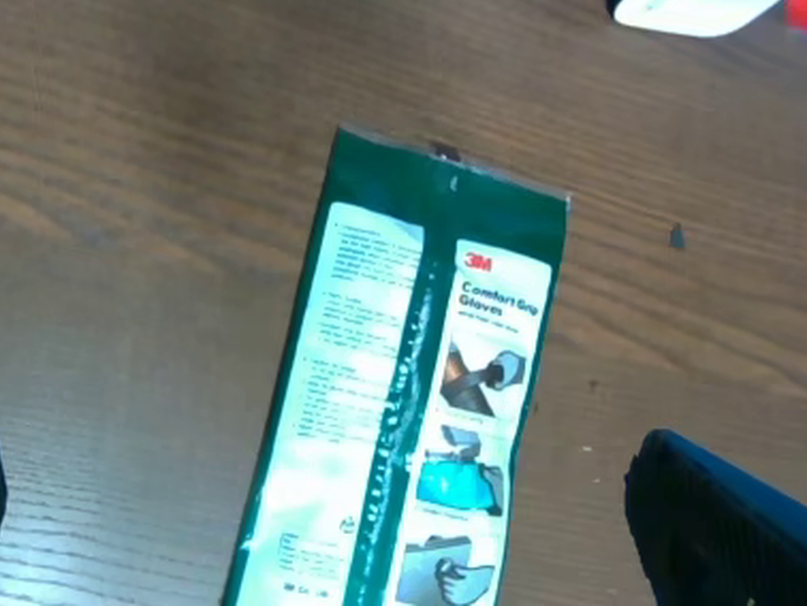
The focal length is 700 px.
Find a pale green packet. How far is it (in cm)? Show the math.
Pixel: (374, 528)
Edge pixels: (283, 366), (522, 424)
Apparent size = √((522 - 283)² + (424 - 366)²) = 246 px
Real size ≈ 13.0 cm
Depth = focal length · real size / apparent size = 700 · 13.0 / 246 = 37.0 cm
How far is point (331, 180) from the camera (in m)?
0.371
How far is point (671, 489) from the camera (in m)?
0.085
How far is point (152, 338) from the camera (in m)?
0.340
